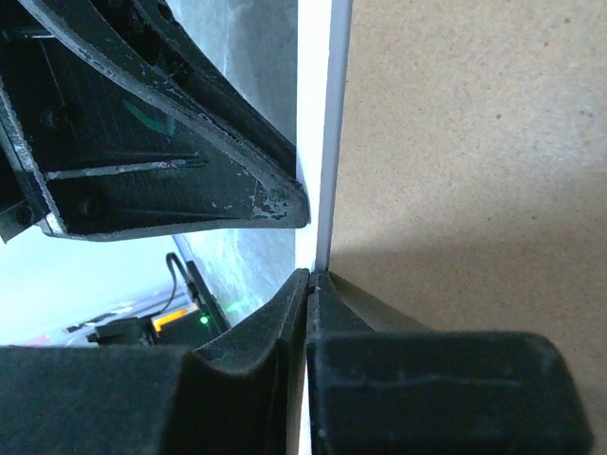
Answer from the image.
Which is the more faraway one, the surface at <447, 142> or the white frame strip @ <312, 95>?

The white frame strip @ <312, 95>.

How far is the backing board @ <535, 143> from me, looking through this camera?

6.4 centimeters.

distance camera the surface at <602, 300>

6.2 centimeters.

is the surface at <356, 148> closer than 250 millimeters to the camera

Yes.

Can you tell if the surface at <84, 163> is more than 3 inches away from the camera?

Yes.

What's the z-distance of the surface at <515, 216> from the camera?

7.1 centimeters.

